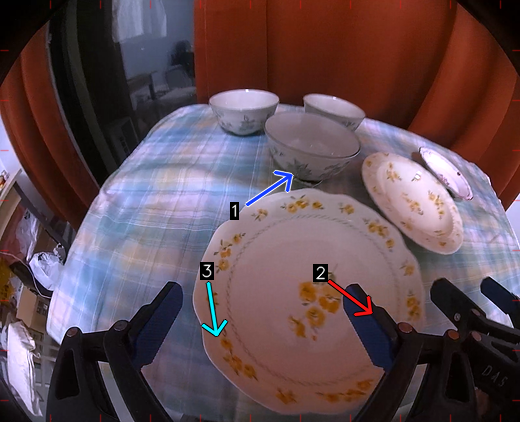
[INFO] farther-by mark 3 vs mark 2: 5.6 cm
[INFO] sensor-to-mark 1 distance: 25.5 cm
